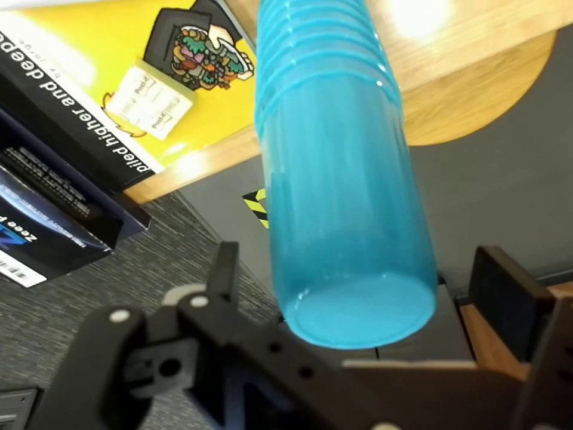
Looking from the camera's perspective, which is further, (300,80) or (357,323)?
(300,80)

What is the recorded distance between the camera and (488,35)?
329 mm

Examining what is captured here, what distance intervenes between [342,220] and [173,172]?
31.4cm

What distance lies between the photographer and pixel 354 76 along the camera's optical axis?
0.18 meters

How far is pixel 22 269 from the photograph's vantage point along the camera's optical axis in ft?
1.43

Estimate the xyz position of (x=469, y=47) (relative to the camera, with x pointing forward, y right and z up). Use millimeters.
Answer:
(335, 139, 127)

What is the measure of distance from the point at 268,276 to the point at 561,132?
57.42 inches

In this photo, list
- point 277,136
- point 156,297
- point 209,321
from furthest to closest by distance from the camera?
point 156,297
point 277,136
point 209,321

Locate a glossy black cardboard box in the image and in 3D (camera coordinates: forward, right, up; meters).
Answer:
(15, 203), at (0.371, -0.233, 0.009)

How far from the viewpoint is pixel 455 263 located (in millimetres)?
2059

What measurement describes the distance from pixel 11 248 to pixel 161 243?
175.3cm

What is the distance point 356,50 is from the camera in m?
0.19

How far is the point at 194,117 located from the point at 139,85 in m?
0.05

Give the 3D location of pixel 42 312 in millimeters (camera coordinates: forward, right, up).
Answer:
(2587, -1456, -584)

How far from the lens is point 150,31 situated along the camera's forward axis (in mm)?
310

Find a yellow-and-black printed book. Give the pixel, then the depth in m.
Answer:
[74, 77], 0.334 m

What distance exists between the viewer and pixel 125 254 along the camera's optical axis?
218.2 centimetres

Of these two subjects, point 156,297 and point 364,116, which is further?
point 156,297

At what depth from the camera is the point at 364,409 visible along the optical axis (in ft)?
0.24
